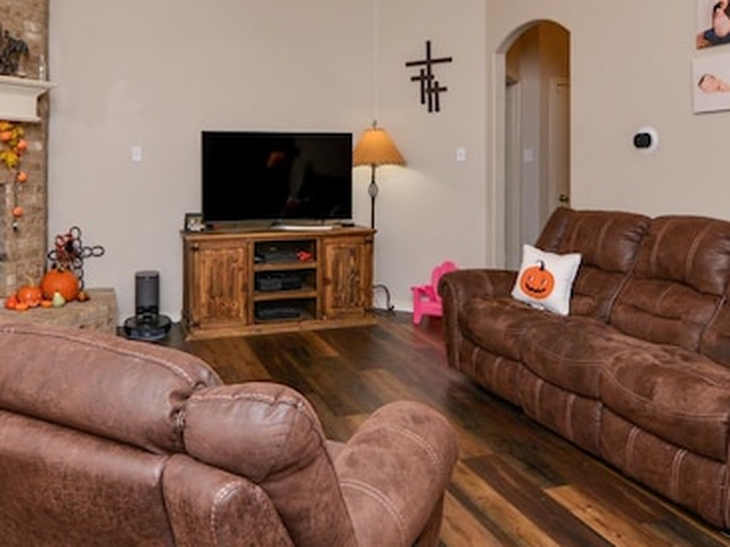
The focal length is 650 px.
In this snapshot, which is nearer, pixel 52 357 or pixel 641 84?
pixel 52 357

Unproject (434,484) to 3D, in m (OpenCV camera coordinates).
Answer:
(0.15, 0.47, 1.53)

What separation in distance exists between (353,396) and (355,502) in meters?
2.28

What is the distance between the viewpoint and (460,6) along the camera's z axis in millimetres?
5219

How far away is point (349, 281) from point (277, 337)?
0.75 m

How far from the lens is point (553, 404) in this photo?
2990mm

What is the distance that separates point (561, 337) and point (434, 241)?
8.45 ft

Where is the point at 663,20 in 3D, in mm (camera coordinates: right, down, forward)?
(1621, -1384, 3600)

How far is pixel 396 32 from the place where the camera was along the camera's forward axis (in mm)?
5474

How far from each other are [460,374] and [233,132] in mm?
2558

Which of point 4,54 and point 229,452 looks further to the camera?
point 4,54

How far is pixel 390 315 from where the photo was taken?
5.50m

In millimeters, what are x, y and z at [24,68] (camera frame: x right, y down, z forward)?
(-2332, -1402, 4234)

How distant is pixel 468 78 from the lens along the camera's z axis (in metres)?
5.25

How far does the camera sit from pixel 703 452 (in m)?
2.29

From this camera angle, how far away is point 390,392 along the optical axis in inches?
144

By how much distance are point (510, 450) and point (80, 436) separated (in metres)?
2.28

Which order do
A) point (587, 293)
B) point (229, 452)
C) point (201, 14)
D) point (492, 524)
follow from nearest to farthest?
point (229, 452)
point (492, 524)
point (587, 293)
point (201, 14)

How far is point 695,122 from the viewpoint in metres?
3.49

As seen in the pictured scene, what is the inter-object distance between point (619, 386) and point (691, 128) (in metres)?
1.69

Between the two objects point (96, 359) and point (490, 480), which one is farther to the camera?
point (490, 480)

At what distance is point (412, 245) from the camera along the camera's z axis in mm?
5576

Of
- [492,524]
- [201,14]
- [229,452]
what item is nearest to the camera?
[229,452]
